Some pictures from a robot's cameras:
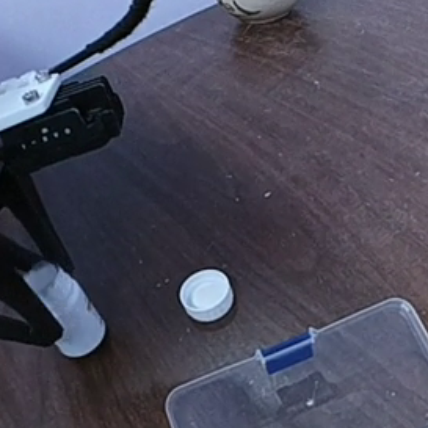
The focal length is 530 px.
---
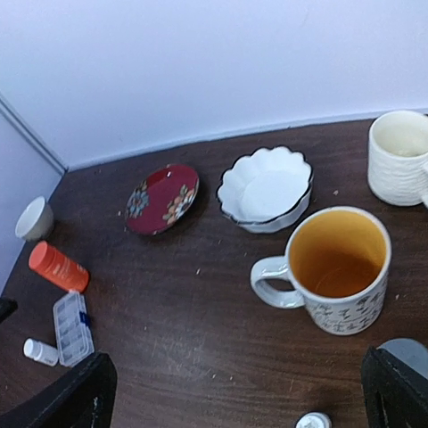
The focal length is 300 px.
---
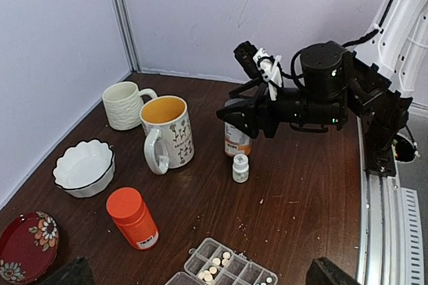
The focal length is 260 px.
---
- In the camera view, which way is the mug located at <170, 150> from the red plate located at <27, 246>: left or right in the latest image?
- right
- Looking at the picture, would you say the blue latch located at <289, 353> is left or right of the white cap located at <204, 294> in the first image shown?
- right
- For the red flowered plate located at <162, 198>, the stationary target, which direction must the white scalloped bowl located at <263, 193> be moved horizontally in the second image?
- left
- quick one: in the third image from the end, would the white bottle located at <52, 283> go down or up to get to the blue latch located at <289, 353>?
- down
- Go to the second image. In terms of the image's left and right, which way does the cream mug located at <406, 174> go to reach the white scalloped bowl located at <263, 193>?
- left
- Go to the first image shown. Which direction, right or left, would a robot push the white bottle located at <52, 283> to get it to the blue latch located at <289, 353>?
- right
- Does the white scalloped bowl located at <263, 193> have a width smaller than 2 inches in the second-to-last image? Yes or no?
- no
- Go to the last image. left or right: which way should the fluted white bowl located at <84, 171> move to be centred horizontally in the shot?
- right
